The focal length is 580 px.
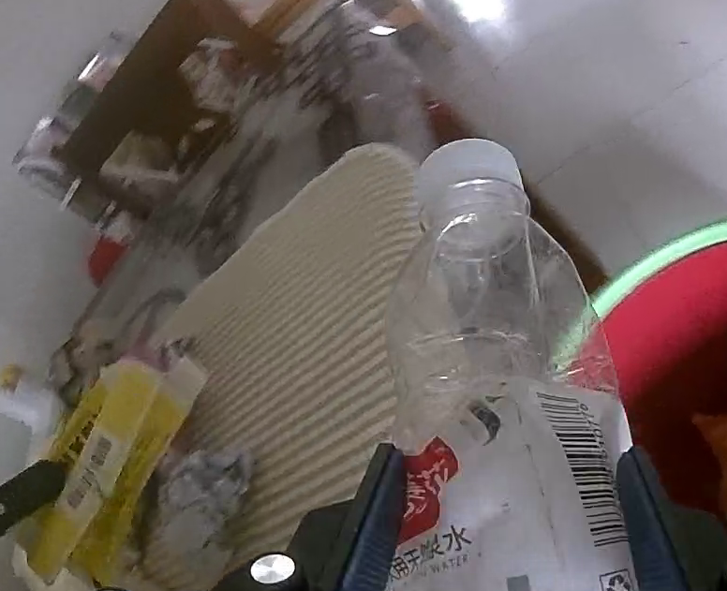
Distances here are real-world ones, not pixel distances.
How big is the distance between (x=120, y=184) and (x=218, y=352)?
0.600 metres

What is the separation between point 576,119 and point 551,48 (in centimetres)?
37.7

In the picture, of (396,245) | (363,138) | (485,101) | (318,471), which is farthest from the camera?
(485,101)

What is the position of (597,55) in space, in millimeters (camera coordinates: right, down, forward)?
(615, -681, 1408)

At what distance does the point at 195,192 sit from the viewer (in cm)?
74.8

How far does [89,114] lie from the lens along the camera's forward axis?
0.842m

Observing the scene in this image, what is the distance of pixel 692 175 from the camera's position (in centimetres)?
101.7

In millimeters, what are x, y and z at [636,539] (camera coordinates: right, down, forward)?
(49, 46, 91)

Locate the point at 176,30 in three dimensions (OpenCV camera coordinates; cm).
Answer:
(-29.3, -37.9, 75.1)

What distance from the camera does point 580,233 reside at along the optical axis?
3.843ft

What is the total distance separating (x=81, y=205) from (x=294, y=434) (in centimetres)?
121.9

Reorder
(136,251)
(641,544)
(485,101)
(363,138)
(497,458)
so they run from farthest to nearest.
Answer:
(485,101)
(136,251)
(363,138)
(497,458)
(641,544)

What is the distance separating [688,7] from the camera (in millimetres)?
1240

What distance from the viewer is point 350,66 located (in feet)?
1.816

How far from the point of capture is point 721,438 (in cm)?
37.5

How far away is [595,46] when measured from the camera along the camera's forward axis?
1430mm

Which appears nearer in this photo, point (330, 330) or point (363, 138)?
point (330, 330)

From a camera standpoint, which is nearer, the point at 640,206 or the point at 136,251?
the point at 136,251

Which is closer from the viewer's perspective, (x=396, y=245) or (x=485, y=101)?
(x=396, y=245)

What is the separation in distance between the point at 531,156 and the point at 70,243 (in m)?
1.179

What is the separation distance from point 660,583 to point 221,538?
1.094 ft

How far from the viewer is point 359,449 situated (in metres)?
0.290

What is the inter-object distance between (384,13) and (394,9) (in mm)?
40
